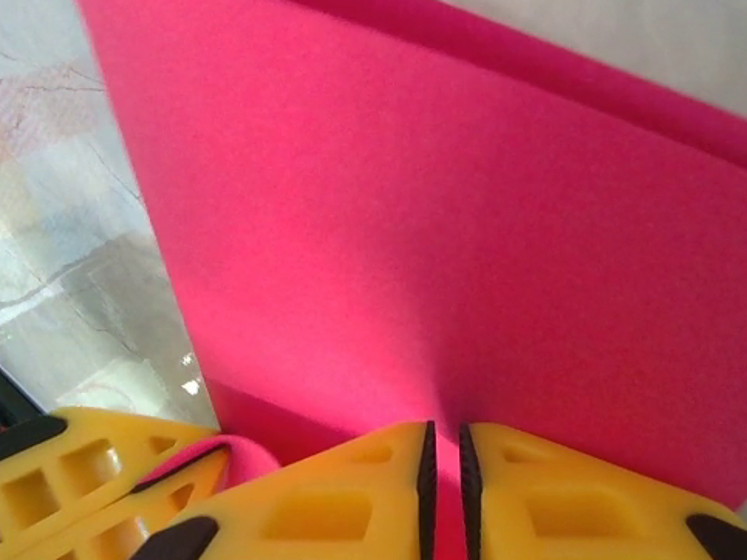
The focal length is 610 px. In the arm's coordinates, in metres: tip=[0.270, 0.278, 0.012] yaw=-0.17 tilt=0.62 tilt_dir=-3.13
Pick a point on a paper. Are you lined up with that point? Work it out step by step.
Paper: at (407, 232)
Where the gripper would land if lowered straight down: (456, 444)
Gap right in the picture ≈ -0.005 m
Gap up in the picture ≈ 0.039 m
Picture right, in the arm's axes = (cos(yaw), sin(yaw)) = (cos(-0.17), sin(-0.17)) = (0.986, -0.169)
Picture up, in the arm's axes = (-sin(yaw), cos(yaw)) = (0.169, 0.986)
Move = gap right × picture right + gap up × picture up = -0.005 × (0.986, -0.169) + 0.039 × (0.169, 0.986) = (0.002, 0.039) m
New position = tip + move = (0.270, 0.278) + (0.002, 0.039) = (0.272, 0.317) m
Length of the move = √(0.002² + 0.039²) = 0.039 m
Lined up (within 0.02 m)? 0.039 ≥ 0.02, so no
